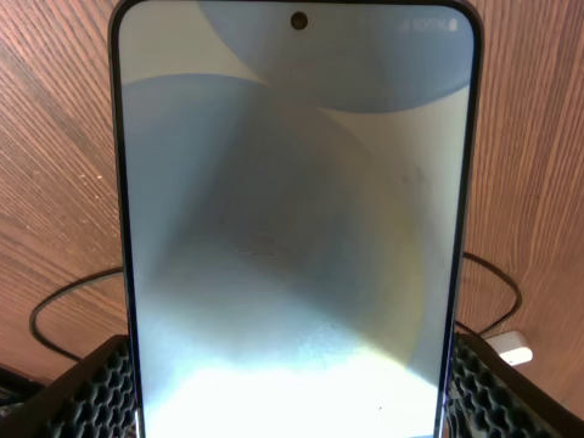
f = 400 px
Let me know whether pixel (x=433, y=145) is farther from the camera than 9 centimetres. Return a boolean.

False

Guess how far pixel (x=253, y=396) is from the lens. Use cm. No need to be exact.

9

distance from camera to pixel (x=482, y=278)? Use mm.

405

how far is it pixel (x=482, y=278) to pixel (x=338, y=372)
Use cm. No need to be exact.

36

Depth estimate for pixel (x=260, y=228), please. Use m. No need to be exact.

0.08

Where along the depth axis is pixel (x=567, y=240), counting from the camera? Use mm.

370

